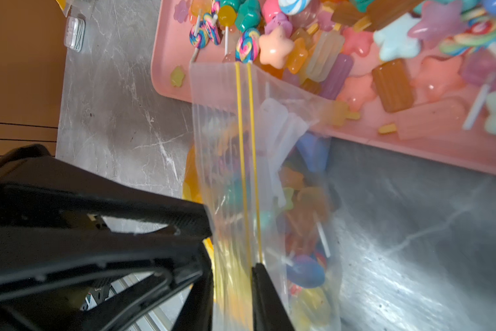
**sideways and vertical correction to aim the gripper at the pink tray seen at (448, 145)?
Options: 4.3 in to the right; 1.6 in down | 4.3 in to the right; 1.6 in up | 4.3 in to the left; 1.6 in down | 4.3 in to the left; 1.6 in up**
4.3 in to the right; 1.6 in up

**How far does the hand need to go straight ahead to be even with the pink tray seen at (448, 145)?
Options: 5.7 in | 3.0 in | 10.9 in | 1.5 in**
1.5 in

